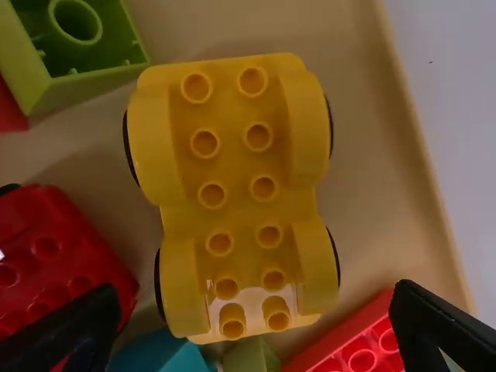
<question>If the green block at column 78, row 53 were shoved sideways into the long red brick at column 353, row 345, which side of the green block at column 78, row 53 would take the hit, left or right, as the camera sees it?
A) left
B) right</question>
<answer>B)</answer>
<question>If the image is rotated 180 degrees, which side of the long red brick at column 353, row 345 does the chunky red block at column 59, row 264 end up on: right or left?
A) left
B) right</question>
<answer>B)</answer>
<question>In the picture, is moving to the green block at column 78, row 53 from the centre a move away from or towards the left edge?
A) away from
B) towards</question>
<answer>B)</answer>
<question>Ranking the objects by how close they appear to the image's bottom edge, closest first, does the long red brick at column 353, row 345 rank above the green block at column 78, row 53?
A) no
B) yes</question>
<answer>B)</answer>
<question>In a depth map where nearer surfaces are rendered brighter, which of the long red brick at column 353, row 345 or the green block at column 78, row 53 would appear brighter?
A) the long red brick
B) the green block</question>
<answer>B)</answer>
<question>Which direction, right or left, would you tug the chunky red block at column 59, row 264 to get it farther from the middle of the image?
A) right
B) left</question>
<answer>B)</answer>
